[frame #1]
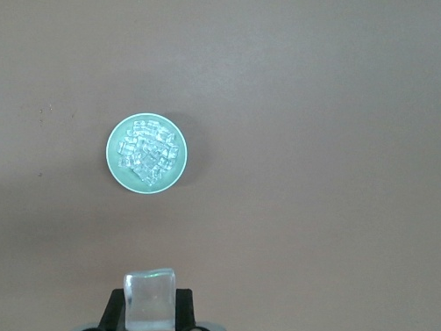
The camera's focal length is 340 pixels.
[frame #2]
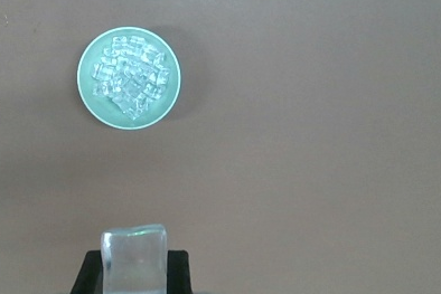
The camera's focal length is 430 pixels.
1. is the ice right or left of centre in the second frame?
left
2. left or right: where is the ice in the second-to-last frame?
left
